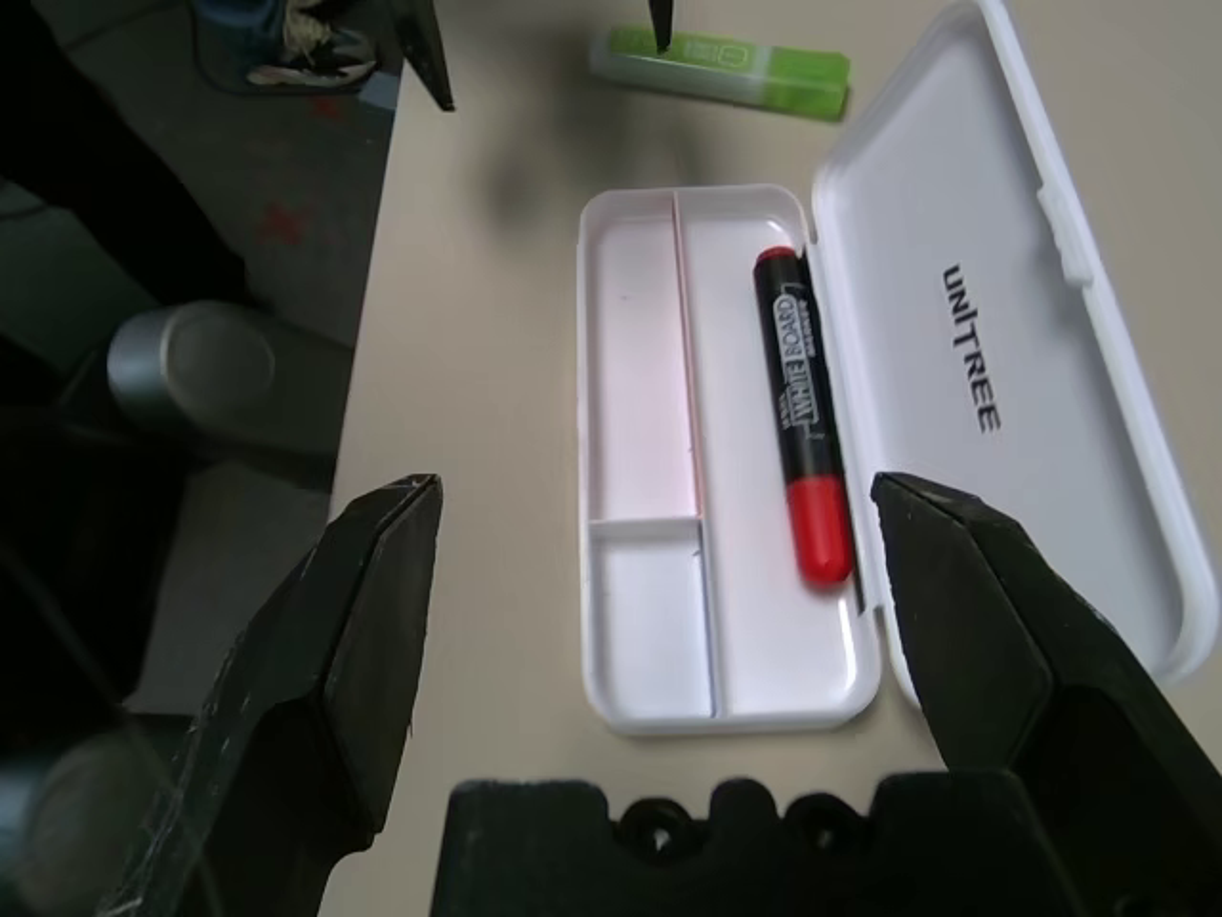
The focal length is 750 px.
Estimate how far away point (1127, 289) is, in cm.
27.6
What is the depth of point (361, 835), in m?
0.088
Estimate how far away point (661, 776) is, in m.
0.220
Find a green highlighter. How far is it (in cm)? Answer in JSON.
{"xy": [720, 67], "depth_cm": 31.9}
